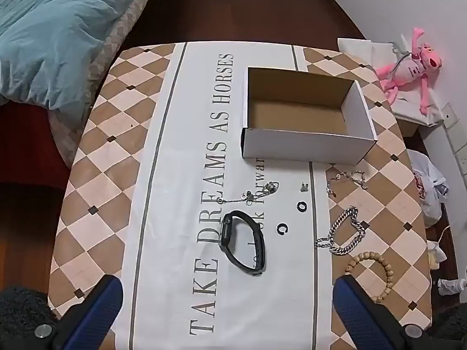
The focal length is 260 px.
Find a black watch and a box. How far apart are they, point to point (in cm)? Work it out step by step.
Black watch: pixel (227, 222), depth: about 29.2 cm
Box: pixel (297, 115), depth: about 38.5 cm
Gap in the image plane: about 19.9 cm
Depth gap = 38.5 - 29.2 = 9.3 cm
Total distance = sqrt(gap in the image plane^2 + depth gap^2) = sqrt(19.9^2 + 9.3^2) = 22.0 cm
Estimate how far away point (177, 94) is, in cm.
40.8
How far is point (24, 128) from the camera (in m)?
0.423
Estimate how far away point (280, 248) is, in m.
0.312
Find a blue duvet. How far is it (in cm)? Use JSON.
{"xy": [62, 28], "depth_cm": 33.3}
